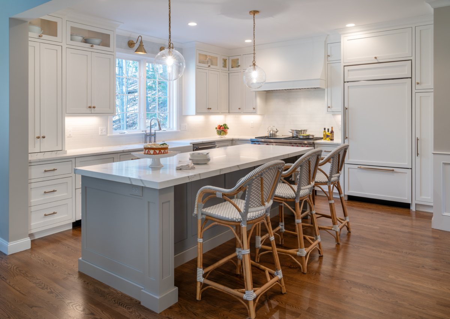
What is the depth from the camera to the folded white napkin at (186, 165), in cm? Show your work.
Edges: (175, 166), (194, 166)
Real size across the view: about 15.0 cm
Size in pixels = 194 - 175 = 19 px
Focal length: about 350 px
Depth = focal length * real size / size in pixels = 350 * 15.0 / 19 = 276.3 cm
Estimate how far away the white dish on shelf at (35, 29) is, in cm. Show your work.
Edges: (28, 28), (42, 30)
Real size across the view: about 15.2 cm
Size in pixels = sqrt((42 - 28)^2 + (30 - 28)^2) = 14 px
Depth = focal length * real size / size in pixels = 350 * 15.2 / 14 = 380.0 cm
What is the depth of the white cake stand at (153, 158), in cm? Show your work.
Edges: (131, 154), (178, 152)
Real size across the view: about 38.4 cm
Size in pixels = sqrt((178 - 131)^2 + (154 - 152)^2) = 47 px
Depth = focal length * real size / size in pixels = 350 * 38.4 / 47 = 286.0 cm
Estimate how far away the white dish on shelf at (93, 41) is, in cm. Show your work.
Edges: (84, 39), (101, 42)
Real size across the view: about 22.4 cm
Size in pixels = sqrt((101 - 84)^2 + (42 - 39)^2) = 17 px
Depth = focal length * real size / size in pixels = 350 * 22.4 / 17 = 461.2 cm
